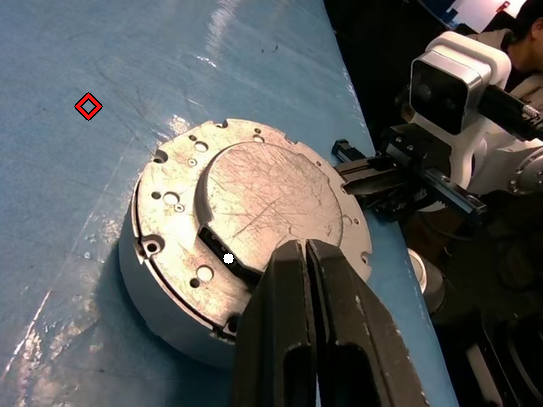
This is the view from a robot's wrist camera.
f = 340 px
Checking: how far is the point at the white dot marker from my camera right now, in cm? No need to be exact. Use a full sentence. The camera is separated from the point at the white dot marker by 10 cm.
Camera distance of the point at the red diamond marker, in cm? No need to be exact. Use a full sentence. The camera sees the point at the red diamond marker at a depth of 18 cm.
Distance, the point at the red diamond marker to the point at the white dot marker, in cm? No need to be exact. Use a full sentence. Measured in 3D, the distance from the point at the red diamond marker to the point at the white dot marker is 13 cm.
